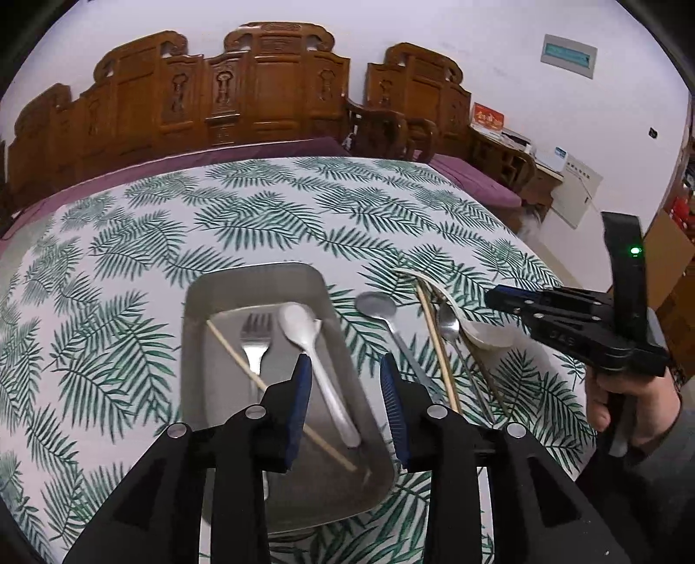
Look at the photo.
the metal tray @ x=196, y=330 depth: 208 millimeters
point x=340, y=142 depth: 1132 millimeters
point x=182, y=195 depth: 413 millimeters
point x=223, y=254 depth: 316 millimeters
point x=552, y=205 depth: 1360 millimeters
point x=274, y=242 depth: 343 millimeters
